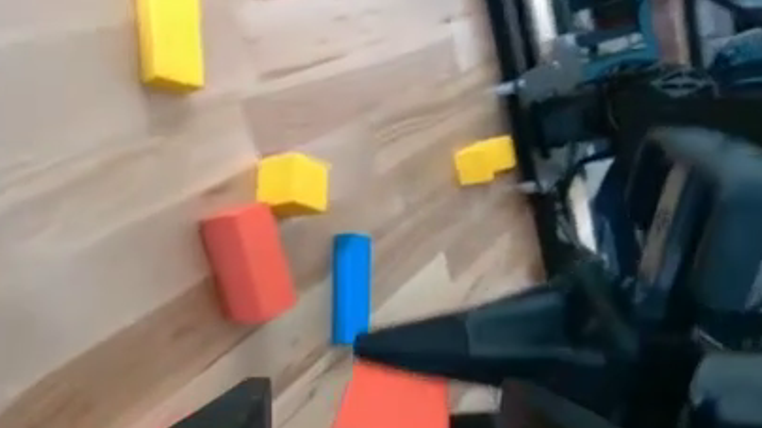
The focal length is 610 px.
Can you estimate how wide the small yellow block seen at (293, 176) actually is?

Around 42 mm

